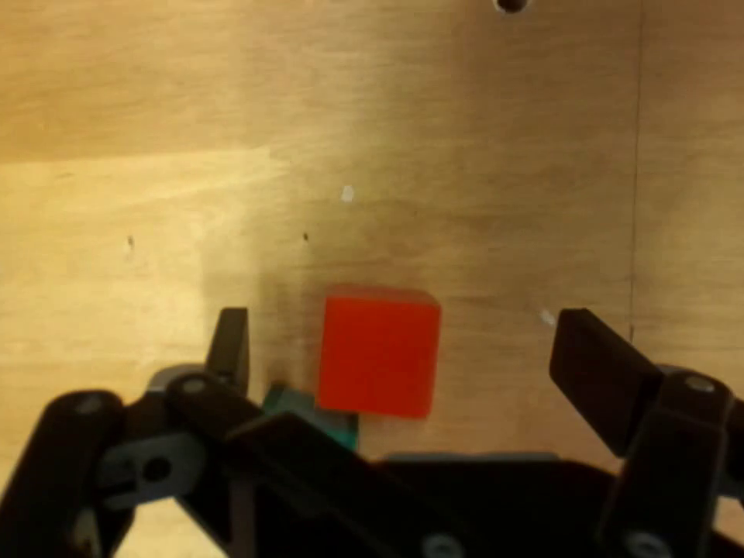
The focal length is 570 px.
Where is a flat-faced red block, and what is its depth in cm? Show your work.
Pixel: (380, 320)
Opposite edges: (322, 345), (436, 356)
Apparent span = √((436 - 322)² + (356 - 345)²) = 115 px
Physical span ≈ 3.6 cm
Depth = focal length × physical span / apparent span = 570 × 3.6 / 115 = 17.8 cm
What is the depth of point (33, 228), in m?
0.217
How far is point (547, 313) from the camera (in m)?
0.200
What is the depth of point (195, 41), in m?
0.201
